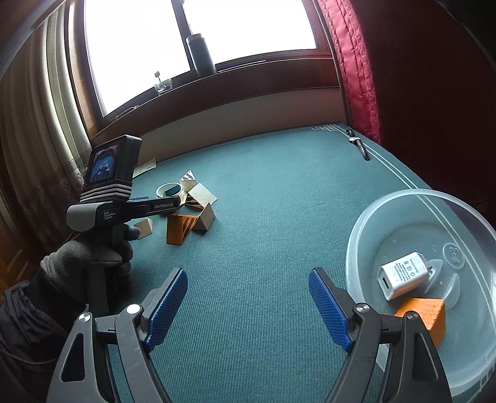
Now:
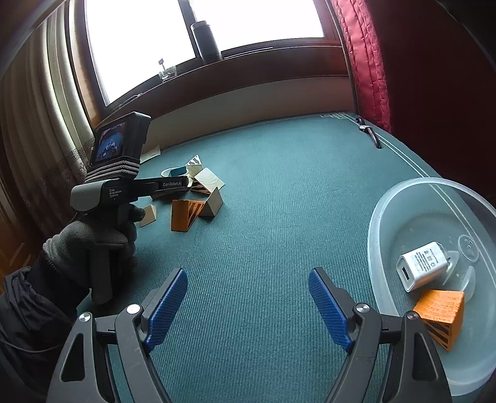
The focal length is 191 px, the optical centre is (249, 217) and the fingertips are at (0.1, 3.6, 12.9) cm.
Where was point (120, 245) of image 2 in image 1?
[115, 263]
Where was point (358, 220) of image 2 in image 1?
[341, 233]
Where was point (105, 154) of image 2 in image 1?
[99, 175]
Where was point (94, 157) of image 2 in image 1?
[88, 177]
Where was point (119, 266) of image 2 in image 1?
[115, 283]
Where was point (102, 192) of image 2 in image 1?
[97, 215]
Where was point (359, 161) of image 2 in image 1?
[347, 174]
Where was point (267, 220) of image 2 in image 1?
[255, 234]
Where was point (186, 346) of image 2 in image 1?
[180, 350]
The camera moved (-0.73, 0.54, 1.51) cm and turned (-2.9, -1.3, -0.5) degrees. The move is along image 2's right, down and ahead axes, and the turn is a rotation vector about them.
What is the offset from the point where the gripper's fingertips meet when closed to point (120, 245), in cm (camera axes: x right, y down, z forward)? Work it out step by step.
Same point in image 1: (115, 263)
Lens distortion: too large to triangulate
Estimated depth: about 17.0 cm
Right of the camera: about -13.9 cm
Down from the camera: about 3.0 cm
Offset = (right, down, depth) - fingertips = (-13.9, 3.0, 17.0) - (0.1, 3.6, 12.9) = (-14.0, -0.6, 4.1) cm
If I closed now, would that point be between the fingertips? no
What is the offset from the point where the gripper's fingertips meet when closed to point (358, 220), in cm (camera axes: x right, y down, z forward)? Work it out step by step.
Same point in image 1: (341, 233)
Lens distortion: too large to triangulate
Estimated depth: about 18.0 cm
Right of the camera: about 11.6 cm
Down from the camera: about 0.3 cm
Offset = (right, down, depth) - fingertips = (11.6, 0.3, 18.0) - (0.1, 3.6, 12.9) = (11.5, -3.3, 5.1) cm
If I closed now, would that point be between the fingertips? no
